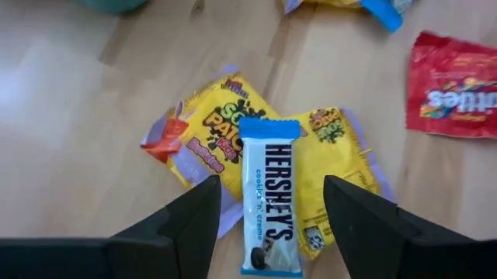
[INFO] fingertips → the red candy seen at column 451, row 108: 14.9 centimetres
